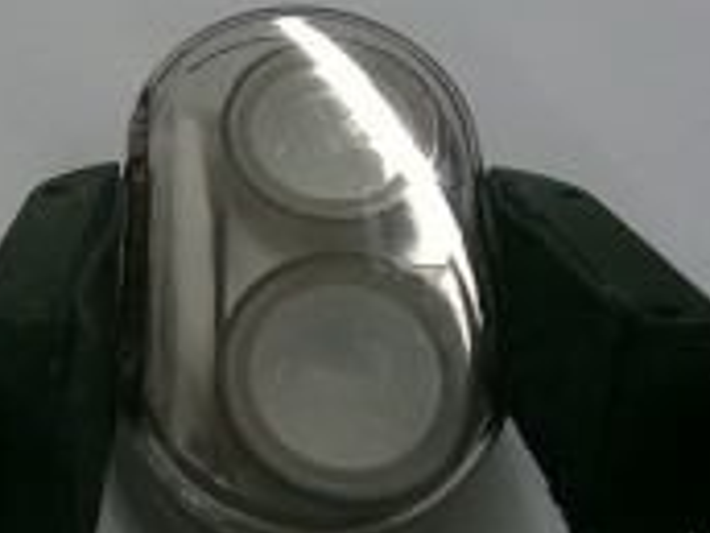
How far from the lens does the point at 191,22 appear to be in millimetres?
141

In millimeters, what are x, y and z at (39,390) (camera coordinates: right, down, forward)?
(-24, 9, 66)

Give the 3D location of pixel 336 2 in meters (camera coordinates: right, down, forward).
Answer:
(-0.003, -0.044, 0.146)

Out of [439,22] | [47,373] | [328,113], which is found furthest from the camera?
[439,22]

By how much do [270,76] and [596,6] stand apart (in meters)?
0.083

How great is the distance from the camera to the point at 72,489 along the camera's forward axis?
0.070 metres

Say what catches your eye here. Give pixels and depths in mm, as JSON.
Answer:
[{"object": "case", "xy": [311, 278], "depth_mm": 81}]

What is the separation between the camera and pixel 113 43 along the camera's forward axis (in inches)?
5.39

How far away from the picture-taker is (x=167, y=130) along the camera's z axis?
3.43 inches

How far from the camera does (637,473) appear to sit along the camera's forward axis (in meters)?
0.076

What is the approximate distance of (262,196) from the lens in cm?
8.3

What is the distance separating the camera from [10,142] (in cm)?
12.6

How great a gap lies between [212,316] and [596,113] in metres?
0.084

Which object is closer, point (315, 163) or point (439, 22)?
point (315, 163)

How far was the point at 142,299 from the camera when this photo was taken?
0.083m

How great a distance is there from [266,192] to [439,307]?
0.019 m

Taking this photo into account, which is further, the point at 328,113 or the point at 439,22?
the point at 439,22
